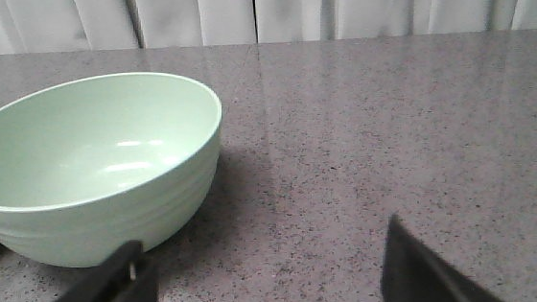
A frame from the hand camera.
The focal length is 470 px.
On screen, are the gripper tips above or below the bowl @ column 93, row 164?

below

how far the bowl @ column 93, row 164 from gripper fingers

36.3 centimeters

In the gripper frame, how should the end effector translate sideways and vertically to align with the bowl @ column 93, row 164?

15.9 centimeters left, 10.5 centimeters down

